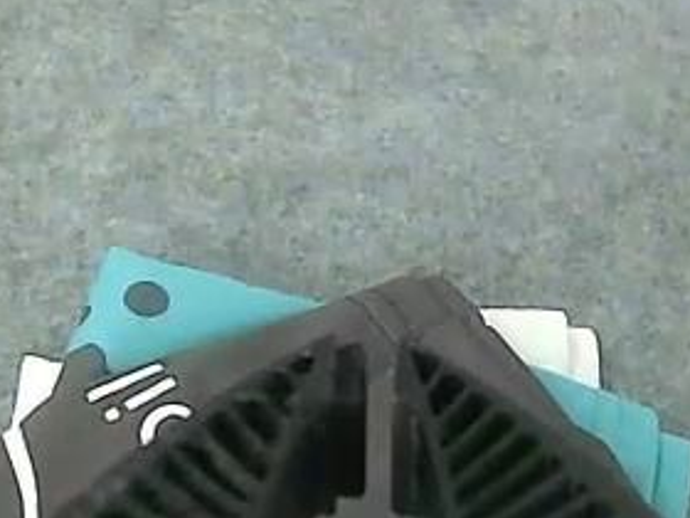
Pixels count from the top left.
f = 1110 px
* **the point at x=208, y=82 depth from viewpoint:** 358 millimetres
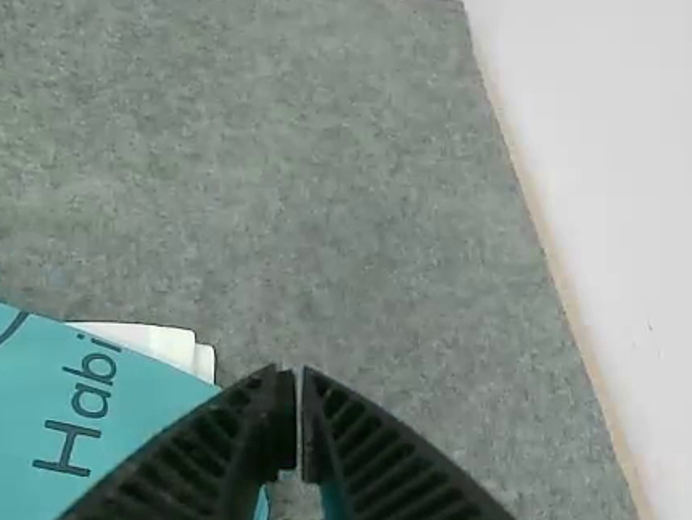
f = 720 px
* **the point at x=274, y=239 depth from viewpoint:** 366 millimetres
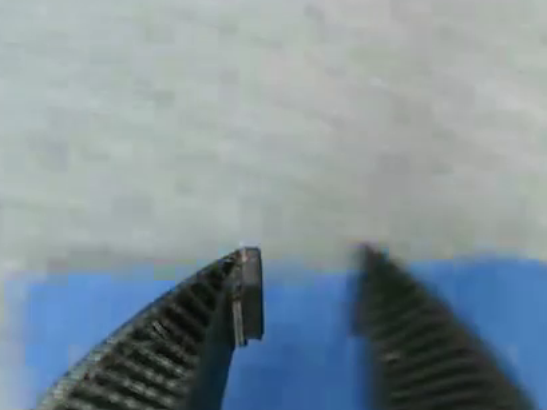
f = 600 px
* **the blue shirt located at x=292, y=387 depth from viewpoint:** 209 millimetres
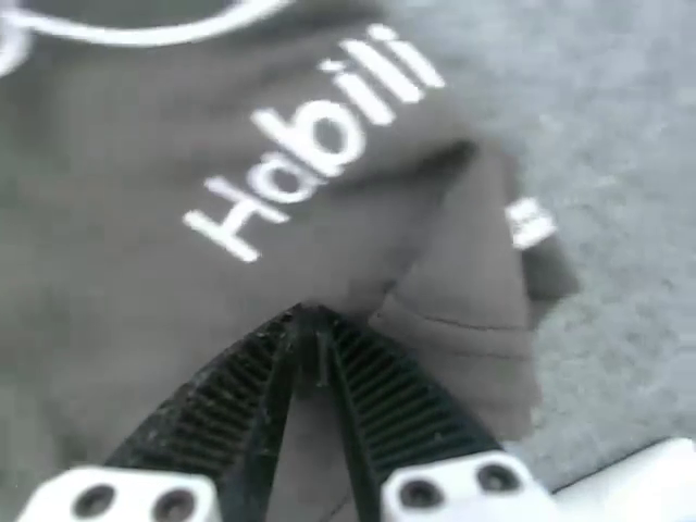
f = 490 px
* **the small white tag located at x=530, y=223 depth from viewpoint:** 135 millimetres
